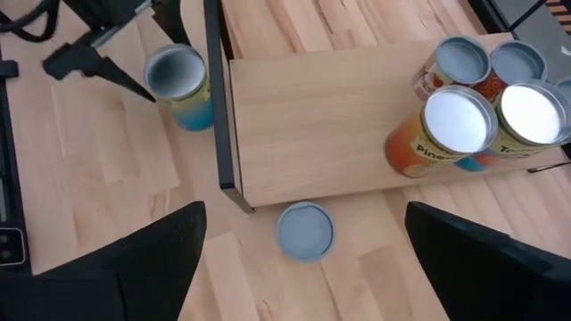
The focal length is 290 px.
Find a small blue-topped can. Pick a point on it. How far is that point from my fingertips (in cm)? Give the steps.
Where the fingertips would meet: at (311, 210), depth ≈ 10.9 cm
Small blue-topped can: at (305, 230), depth ≈ 32.4 cm
Forward = object depth - fingertip depth = 32.4 - 10.9 = 21.5 cm
Right of the fingertips ≈ 1.4 cm
Down from the fingertips ≈ 5.9 cm
Distance = √(forward² + right² + down²) = √(21.5² + 1.4² + 5.9²) = 22.3 cm
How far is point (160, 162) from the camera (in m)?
0.39
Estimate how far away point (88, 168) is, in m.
0.38
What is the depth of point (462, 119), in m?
0.27
